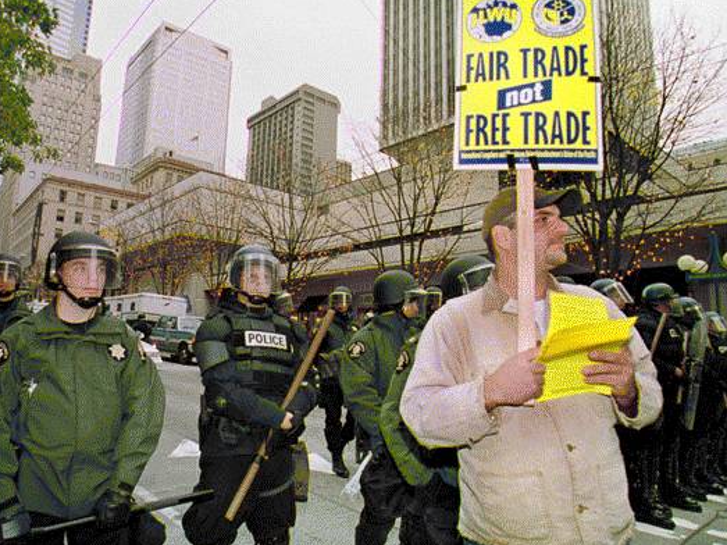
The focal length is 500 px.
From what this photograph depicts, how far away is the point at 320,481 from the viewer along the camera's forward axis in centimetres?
614

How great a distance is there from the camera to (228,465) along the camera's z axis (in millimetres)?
2881

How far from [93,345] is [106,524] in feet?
2.75

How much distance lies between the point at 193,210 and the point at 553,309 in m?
33.9

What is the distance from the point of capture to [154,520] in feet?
8.13

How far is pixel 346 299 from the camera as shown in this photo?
9484 mm

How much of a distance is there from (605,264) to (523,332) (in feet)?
42.3

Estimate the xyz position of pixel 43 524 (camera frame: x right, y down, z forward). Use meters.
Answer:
(-1.42, 1.12, 2.21)

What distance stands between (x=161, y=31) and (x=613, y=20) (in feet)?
211

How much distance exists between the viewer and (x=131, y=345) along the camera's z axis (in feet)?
8.63

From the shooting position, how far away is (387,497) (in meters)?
3.09

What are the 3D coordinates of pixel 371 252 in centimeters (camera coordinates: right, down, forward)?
(39, -91, 2259)

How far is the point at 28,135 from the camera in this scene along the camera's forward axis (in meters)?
9.64

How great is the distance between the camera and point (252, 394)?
2.87m

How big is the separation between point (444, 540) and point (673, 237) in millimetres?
17119

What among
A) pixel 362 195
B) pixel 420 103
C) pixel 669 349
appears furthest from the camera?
pixel 362 195

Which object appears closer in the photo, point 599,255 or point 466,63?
point 466,63

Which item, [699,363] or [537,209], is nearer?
[537,209]

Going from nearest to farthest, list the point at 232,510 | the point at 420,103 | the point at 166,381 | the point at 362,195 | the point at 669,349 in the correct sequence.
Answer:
the point at 232,510 → the point at 669,349 → the point at 166,381 → the point at 420,103 → the point at 362,195

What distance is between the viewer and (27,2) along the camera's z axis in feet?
29.0

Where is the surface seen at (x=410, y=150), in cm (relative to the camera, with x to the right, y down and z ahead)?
(172, -441, 1812)

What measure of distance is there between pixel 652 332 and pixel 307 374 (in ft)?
13.2

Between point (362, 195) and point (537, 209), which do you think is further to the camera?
point (362, 195)
